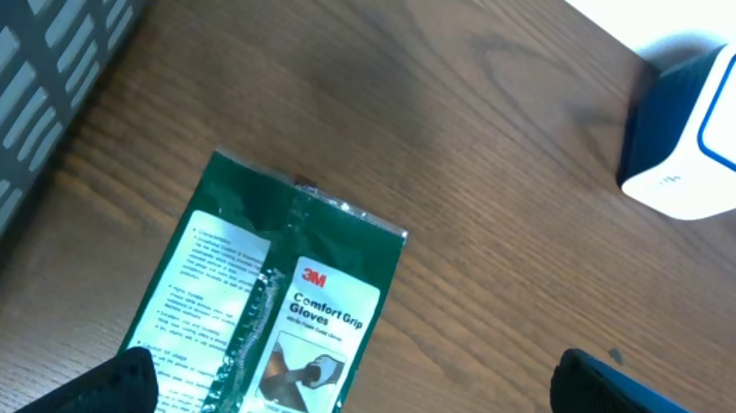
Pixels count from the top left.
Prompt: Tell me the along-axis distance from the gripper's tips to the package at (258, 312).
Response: roughly 14.3 centimetres

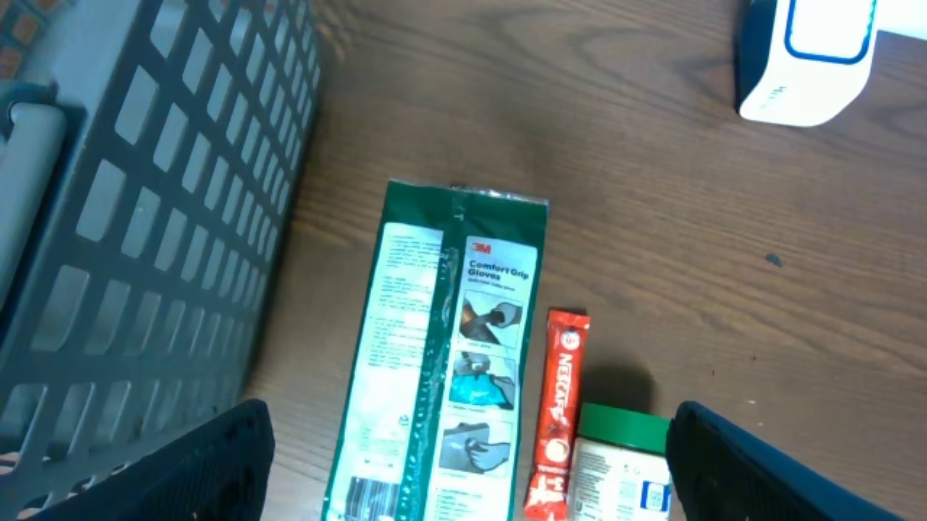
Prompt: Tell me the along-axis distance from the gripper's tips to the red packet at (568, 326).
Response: roughly 24.6 centimetres

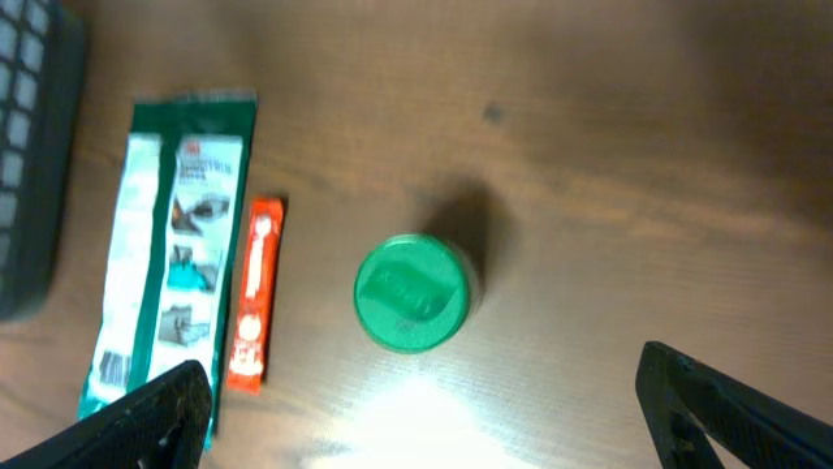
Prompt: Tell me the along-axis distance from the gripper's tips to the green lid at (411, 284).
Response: roughly 13.1 centimetres

